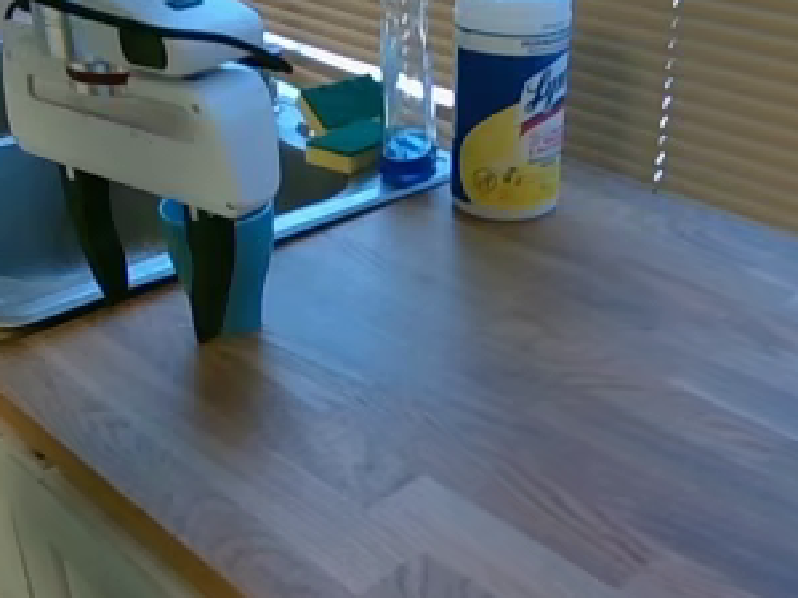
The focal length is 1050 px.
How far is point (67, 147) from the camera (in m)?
0.628
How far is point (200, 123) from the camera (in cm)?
54.6
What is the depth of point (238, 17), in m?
0.551
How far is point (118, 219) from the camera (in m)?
0.674
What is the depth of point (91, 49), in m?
0.542
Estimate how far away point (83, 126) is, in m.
0.611
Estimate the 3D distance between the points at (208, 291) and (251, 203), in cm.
8.3
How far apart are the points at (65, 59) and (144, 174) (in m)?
0.074
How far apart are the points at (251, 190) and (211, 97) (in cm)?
5.4
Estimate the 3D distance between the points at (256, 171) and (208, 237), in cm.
6.2
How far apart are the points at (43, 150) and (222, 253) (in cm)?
13.5
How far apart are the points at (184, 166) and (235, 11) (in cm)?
8.6
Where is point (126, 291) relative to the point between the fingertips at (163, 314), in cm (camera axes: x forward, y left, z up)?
2.1, 3.0, 1.7
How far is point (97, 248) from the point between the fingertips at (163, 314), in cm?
5.9
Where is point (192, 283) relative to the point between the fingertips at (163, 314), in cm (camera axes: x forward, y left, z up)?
-5.2, -3.1, 1.6
